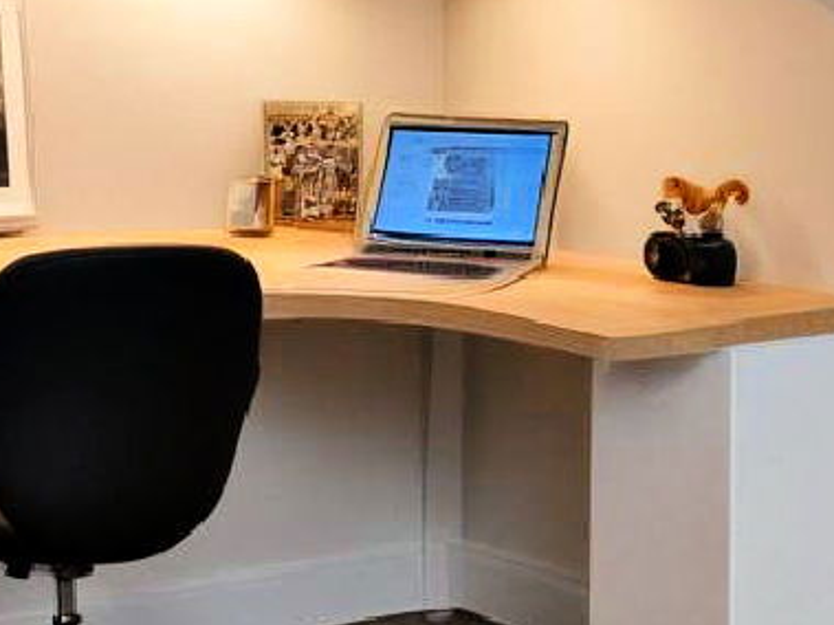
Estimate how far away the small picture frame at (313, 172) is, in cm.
467.2
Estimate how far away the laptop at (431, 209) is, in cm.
446.5
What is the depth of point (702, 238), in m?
4.24
